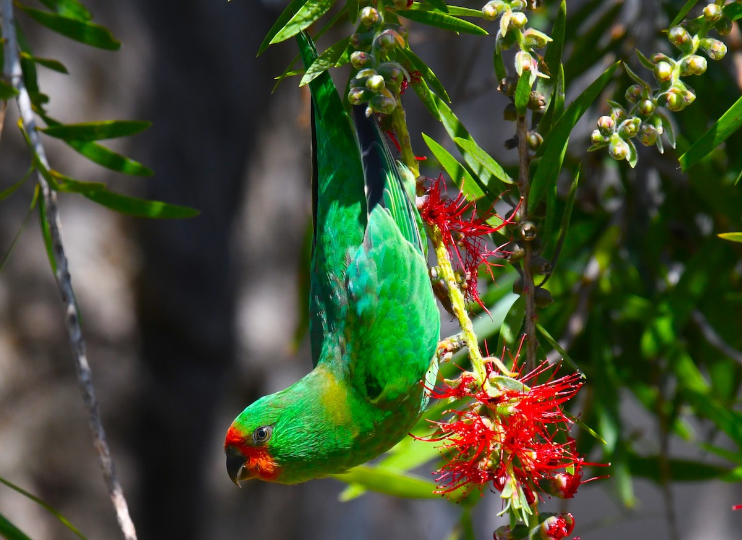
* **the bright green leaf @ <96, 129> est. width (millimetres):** 6
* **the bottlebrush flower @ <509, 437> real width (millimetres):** 49
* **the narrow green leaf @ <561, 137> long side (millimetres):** 45
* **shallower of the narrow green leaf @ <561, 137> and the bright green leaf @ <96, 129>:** narrow green leaf
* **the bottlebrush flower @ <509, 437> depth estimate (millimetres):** 295
